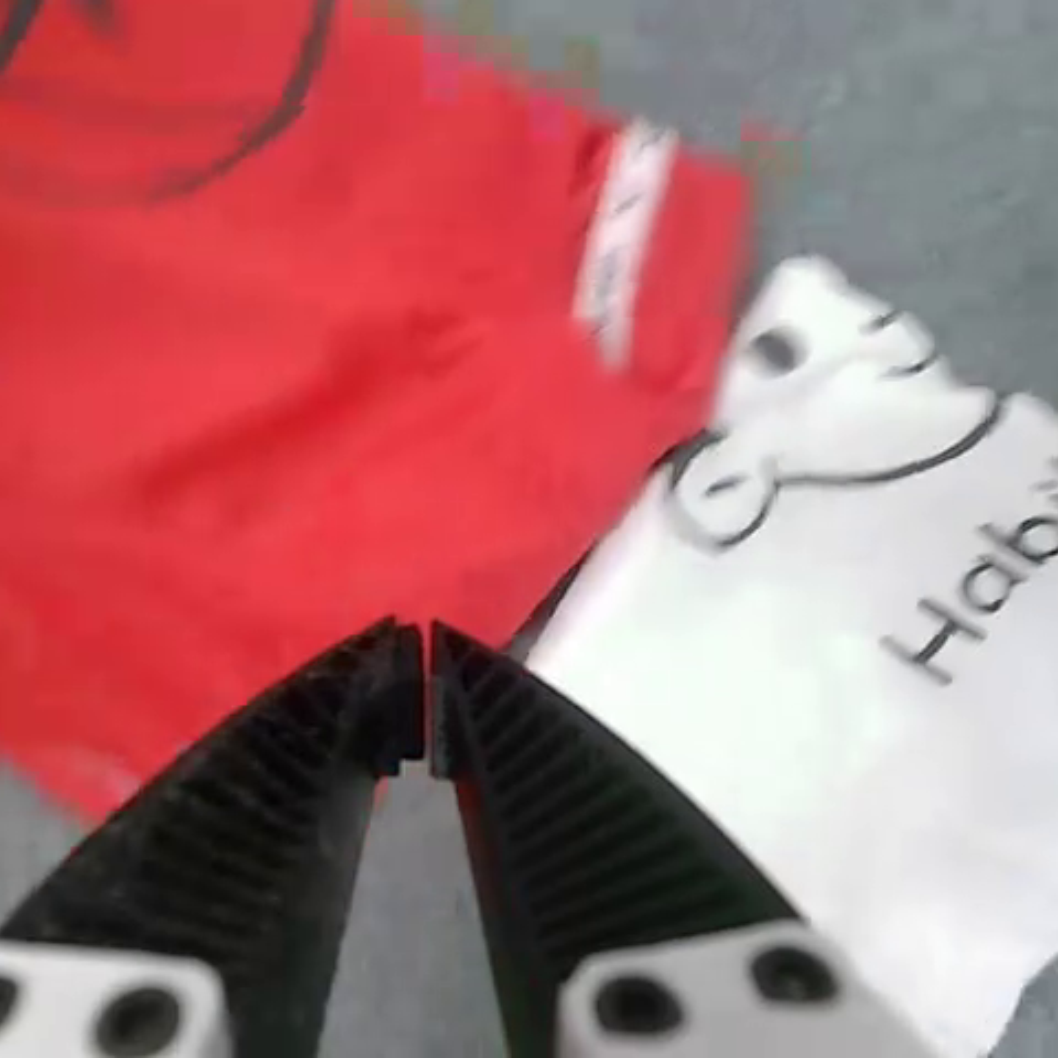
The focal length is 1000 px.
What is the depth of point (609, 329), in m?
0.23
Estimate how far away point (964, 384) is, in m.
0.24
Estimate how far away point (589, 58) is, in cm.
21.6
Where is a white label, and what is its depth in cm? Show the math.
Pixel: (624, 245)
Edges: (596, 344), (645, 124)
Span in the image = √((645 - 596)² + (344 - 124)²) = 225 px
Real span ≈ 4.8 cm
Depth = focal length · real span / span in the image = 1000 · 4.8 / 225 = 21.3 cm
